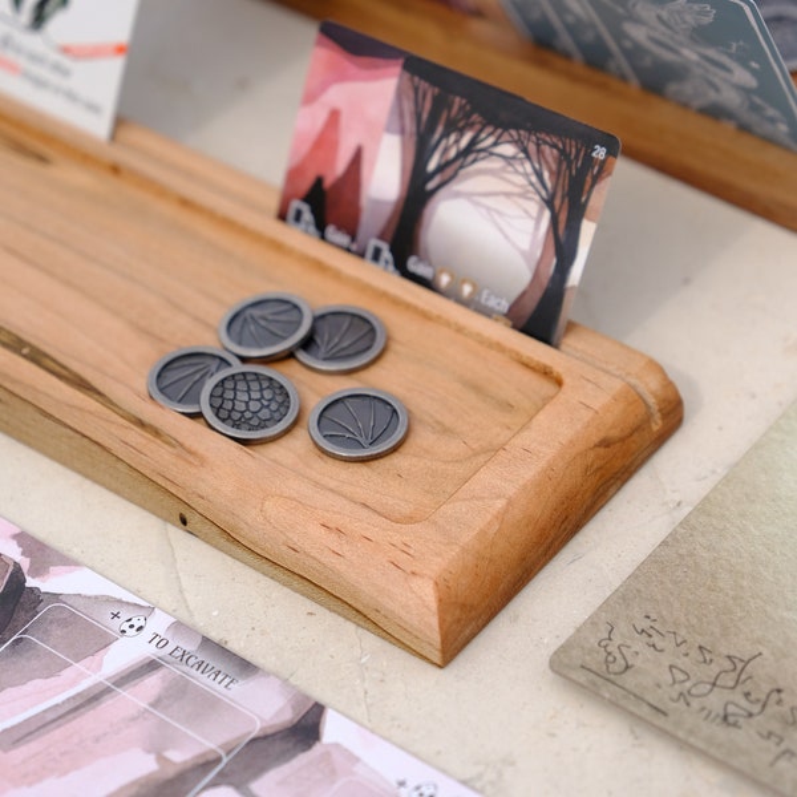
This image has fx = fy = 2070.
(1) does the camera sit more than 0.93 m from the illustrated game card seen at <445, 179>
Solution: No
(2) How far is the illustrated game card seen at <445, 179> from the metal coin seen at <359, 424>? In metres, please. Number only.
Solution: 0.059
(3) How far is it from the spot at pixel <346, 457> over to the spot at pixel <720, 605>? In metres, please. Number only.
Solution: 0.078
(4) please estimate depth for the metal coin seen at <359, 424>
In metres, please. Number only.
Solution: 0.416
